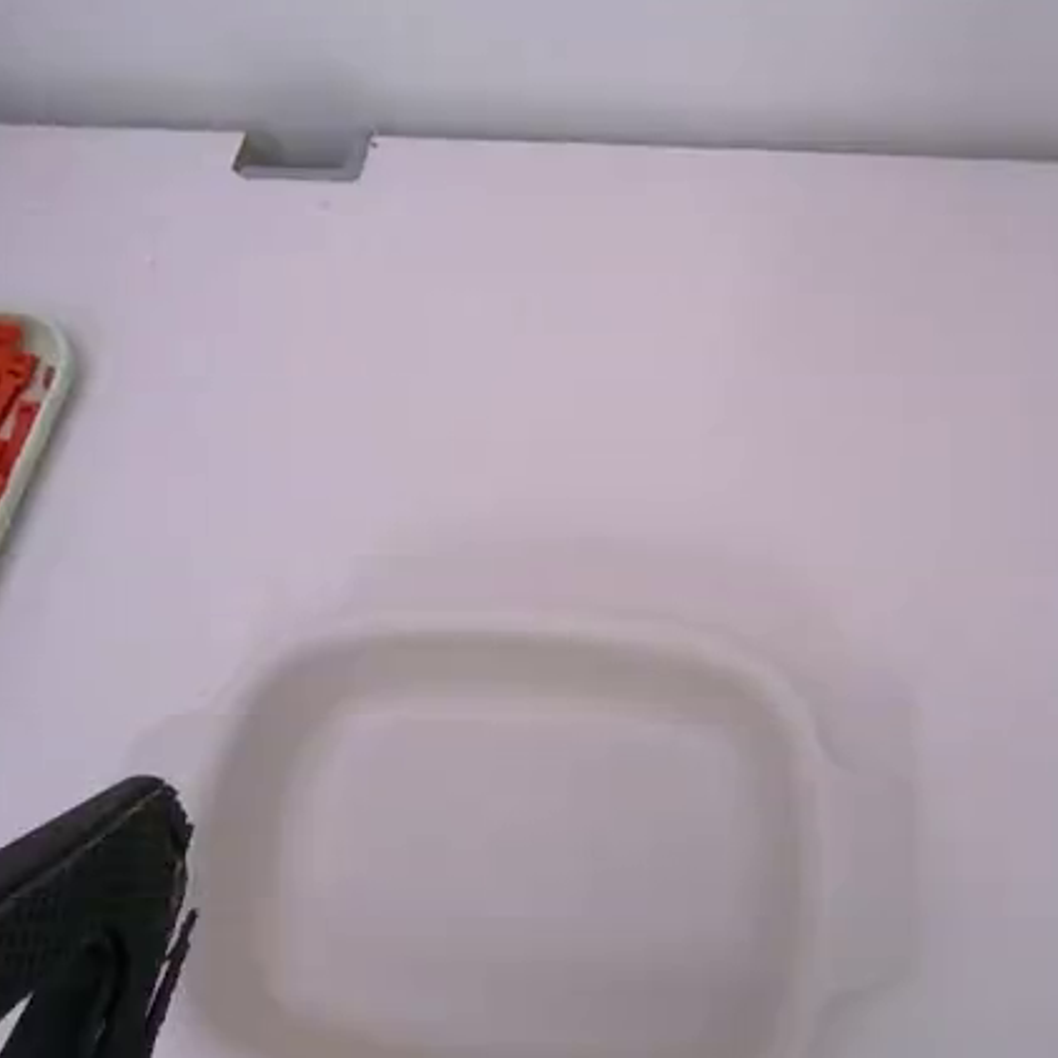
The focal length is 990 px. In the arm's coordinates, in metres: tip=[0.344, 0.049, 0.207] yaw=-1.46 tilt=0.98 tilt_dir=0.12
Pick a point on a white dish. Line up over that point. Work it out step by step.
White dish: at (545, 653)
Going straight down, the gripper lands at: (675, 975)
Error right in the image ≈ -0.041 m
Error up in the image ≈ 0.095 m
Image right, in the arm's axes = (cos(yaw), sin(yaw)) = (cos(-1.46), sin(-1.46)) = (0.111, -0.994)
Image up, in the arm's axes = (-sin(yaw), cos(yaw)) = (0.994, 0.111)
Move = error right * image right + error up * image up = -0.041 * (0.111, -0.994) + 0.095 * (0.994, 0.111) = (0.090, 0.051) m
New position = tip + move = (0.344, 0.049) + (0.090, 0.051) = (0.434, 0.100) m
Distance to move = sqrt(0.090^2 + 0.051^2) = 0.103 m
Already lined up (within 0.02 m)? 0.103 >= 0.02, so no
